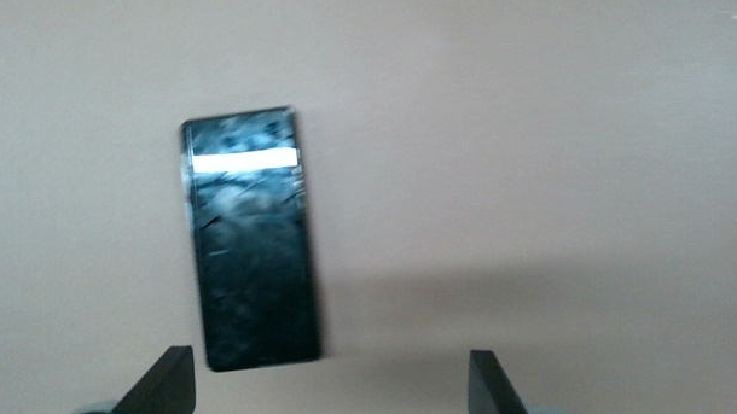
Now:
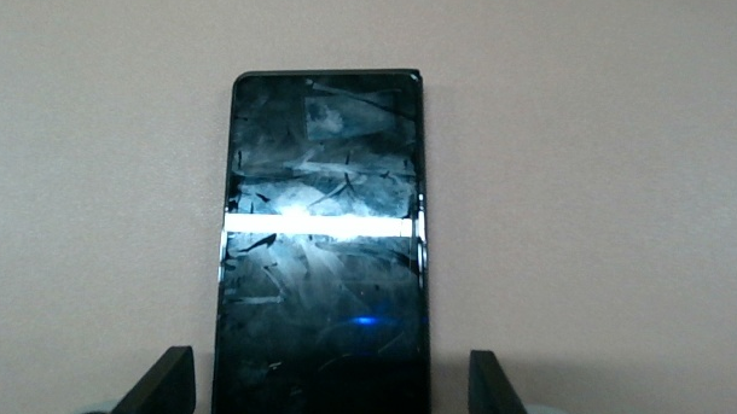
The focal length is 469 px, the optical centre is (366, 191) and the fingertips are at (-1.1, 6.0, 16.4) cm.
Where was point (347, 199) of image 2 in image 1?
[256, 191]
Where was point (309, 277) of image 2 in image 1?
[240, 237]
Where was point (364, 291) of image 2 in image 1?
[272, 242]
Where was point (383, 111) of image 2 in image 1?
[271, 135]
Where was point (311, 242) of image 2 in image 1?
[239, 218]
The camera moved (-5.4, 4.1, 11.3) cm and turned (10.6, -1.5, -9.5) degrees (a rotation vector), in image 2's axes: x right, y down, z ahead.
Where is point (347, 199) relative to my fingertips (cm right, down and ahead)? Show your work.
Match in image 1: (256, 191)
Lens distortion: small
With the camera's turn undone = (256, 191) rotated by (-10.6, 1.5, 9.5) degrees = (262, 261)
Shift in x = 262 - 347 = -85 px
Pixels from centre = 262 - 366 = -104 px
Depth = (focal length * move right - pixels from centre * move ahead) / shift = (469 * (-5.4) - (-104) * 11.3) / (-85) = (-2532.6 - (-1175.2)) / (-85) = -1357.4 / (-85) = 16.0 cm
Right of the camera = (x - centre x) * depth / focal length = (347 - 366) * 16.0 / 469 = -0.6 cm
Down from the camera = (y - centre y) * depth / focal length = (199 - 191) * 16.0 / 469 = 0.3 cm
From the fingertips = (right, down, depth) - fingertips = (-0.6, 0.3, 16.0) - (-1.1, 6.0, 16.4) = (0.5, -5.7, -0.4) cm
Between the fingers? no
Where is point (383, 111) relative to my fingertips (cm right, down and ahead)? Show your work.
Match in image 1: (271, 135)
Lens distortion: small
With the camera's turn undone = (271, 135) rotated by (-10.6, 1.5, 9.5) degrees = (288, 208)
Shift in y = 208 - 111 = 97 px
Pixels from centre = 208 - 191 = 17 px
Depth = (focal length * move down - pixels from centre * move ahead) / shift = (469 * 4.1 - 17 * 11.3) / 97 = (1922.9 - 192.1) / 97 = 1730.8 / 97 = 17.8 cm
Right of the camera = (x - centre x) * depth / focal length = (383 - 366) * 17.8 / 469 = 0.6 cm
Down from the camera = (y - centre y) * depth / focal length = (111 - 191) * 17.8 / 469 = -3.0 cm
From the fingertips = (right, down, depth) - fingertips = (0.6, -3.0, 17.8) - (-1.1, 6.0, 16.4) = (1.7, -9.0, 1.4) cm
Between the fingers? no
